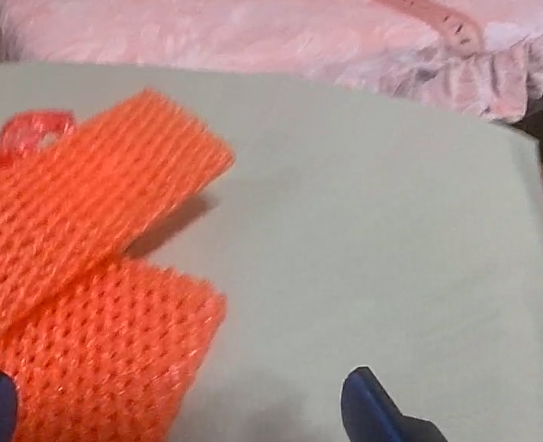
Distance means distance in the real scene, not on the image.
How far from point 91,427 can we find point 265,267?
10.8 centimetres

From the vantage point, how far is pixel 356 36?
644 millimetres

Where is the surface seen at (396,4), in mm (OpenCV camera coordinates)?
(241, -389, 773)

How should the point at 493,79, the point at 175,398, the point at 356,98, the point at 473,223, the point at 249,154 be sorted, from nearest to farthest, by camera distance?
the point at 175,398, the point at 473,223, the point at 249,154, the point at 356,98, the point at 493,79

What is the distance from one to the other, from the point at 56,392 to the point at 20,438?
22mm

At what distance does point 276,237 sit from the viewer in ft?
0.763

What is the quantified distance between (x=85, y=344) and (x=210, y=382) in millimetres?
50

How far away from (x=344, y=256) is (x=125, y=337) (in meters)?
0.111

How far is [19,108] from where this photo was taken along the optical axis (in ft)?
1.126

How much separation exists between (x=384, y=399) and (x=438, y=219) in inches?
6.75

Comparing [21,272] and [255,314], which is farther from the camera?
[255,314]

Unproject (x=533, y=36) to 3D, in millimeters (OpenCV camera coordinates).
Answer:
(600, -405, 868)

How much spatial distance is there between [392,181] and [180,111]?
0.131m

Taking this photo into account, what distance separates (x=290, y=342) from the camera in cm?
18.6

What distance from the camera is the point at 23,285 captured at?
153 mm

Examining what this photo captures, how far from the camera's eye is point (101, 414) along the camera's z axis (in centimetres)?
14.2

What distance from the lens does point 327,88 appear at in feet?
1.190

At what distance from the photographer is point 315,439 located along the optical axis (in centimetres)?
15.5

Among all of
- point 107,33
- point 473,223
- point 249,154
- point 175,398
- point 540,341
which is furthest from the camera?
point 107,33

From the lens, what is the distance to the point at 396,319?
7.77 inches

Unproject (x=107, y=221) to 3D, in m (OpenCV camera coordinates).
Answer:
(-0.065, 0.000, 0.178)

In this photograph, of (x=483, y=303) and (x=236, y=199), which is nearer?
(x=483, y=303)

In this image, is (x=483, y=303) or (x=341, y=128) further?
(x=341, y=128)
